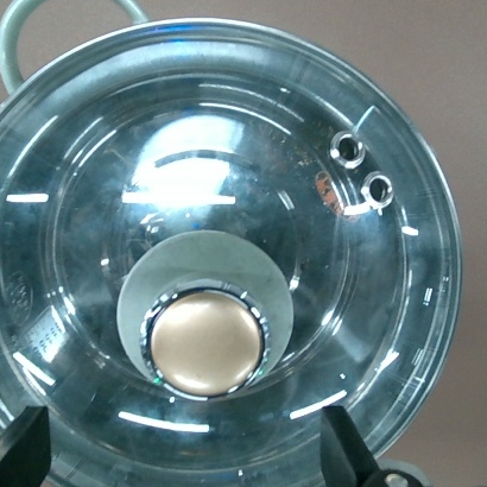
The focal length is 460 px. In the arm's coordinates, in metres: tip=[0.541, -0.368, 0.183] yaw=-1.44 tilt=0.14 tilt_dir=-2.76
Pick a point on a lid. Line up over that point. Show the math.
Lid: at (200, 247)
Going straight down, the gripper lands at: (192, 268)
Offset right in the image ≈ 0.006 m
Offset up in the image ≈ 0.055 m
Image right, in the arm's axes = (cos(yaw), sin(yaw)) = (cos(-1.44), sin(-1.44)) = (0.130, -0.991)
Image up, in the arm's axes = (-sin(yaw), cos(yaw)) = (0.991, 0.130)
Move = offset right × image right + offset up × image up = 0.006 × (0.130, -0.991) + 0.055 × (0.991, 0.130) = (0.055, 0.001) m
Target = tip + move = (0.541, -0.368) + (0.055, 0.001) = (0.596, -0.367) m
Distance to move = √(0.055² + 0.001²) = 0.055 m
Lined up before the move (within 0.02 m)? 0.055 ≥ 0.02, so no
